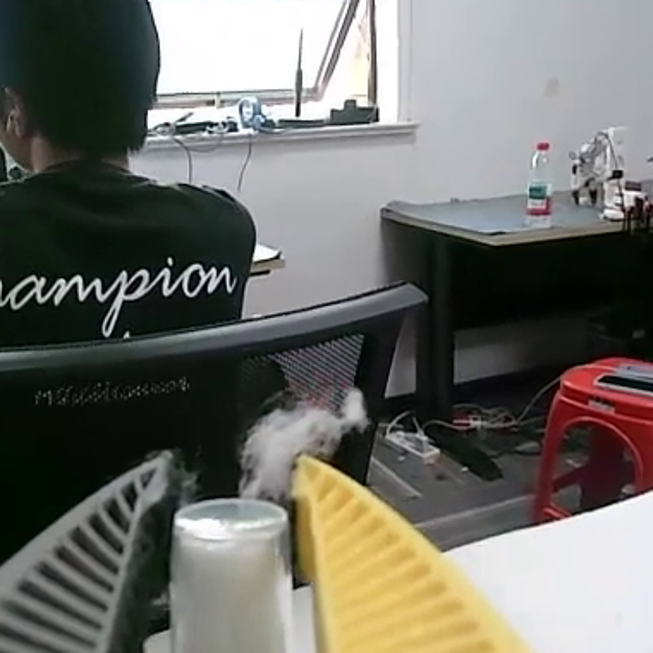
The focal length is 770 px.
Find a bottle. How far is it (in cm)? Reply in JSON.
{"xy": [538, 195], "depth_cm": 174.9}
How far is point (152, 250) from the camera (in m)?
0.712
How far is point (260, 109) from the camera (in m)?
2.036
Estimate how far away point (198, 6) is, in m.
2.007
